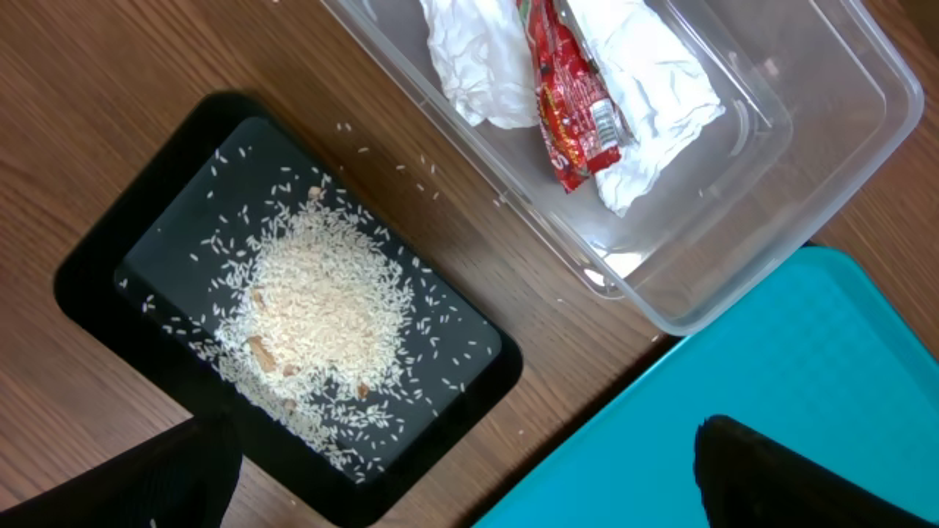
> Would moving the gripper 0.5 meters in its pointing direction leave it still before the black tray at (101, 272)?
nope
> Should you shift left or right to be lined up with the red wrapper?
right
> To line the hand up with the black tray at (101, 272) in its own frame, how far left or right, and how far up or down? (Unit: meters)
0.259 meters left; 0.078 meters down
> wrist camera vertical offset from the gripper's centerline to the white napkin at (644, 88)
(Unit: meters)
0.039 meters up
